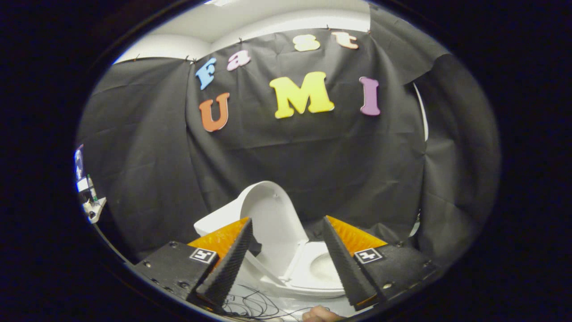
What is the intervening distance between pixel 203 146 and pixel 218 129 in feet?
0.691

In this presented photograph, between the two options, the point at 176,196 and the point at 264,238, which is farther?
the point at 176,196

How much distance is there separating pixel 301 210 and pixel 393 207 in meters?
0.750

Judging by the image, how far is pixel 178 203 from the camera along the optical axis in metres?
0.932

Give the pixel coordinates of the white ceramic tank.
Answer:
(219,219)

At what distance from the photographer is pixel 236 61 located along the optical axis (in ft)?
2.705

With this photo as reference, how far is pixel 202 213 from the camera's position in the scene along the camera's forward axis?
1.146 meters

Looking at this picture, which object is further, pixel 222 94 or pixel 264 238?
pixel 222 94

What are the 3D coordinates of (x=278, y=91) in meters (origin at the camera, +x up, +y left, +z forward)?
(0.550, 0.077, 0.855)

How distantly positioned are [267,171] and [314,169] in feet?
1.129

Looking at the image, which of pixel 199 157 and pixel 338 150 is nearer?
pixel 338 150

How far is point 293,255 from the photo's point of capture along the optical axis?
20.22 inches

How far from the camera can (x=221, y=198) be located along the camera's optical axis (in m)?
1.213

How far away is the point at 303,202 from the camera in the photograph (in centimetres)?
108.0

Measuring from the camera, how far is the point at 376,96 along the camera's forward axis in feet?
2.384

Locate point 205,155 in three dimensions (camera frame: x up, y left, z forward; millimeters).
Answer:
(75, 735, 1095)

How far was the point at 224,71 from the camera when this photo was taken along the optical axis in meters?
0.877

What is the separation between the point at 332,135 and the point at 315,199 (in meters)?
0.548
